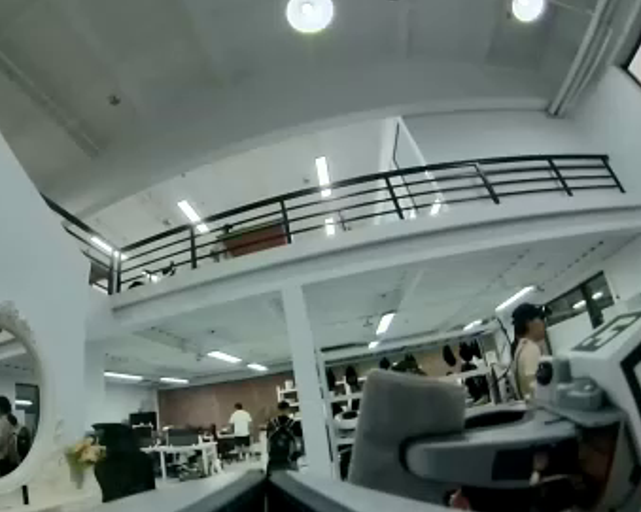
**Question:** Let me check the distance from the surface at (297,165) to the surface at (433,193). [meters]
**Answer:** 2.38 m

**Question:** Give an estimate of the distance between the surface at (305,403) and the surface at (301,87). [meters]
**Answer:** 4.29 m

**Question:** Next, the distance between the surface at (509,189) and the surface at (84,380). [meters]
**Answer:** 4.73 m

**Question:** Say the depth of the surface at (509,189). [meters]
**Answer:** 3.63 m

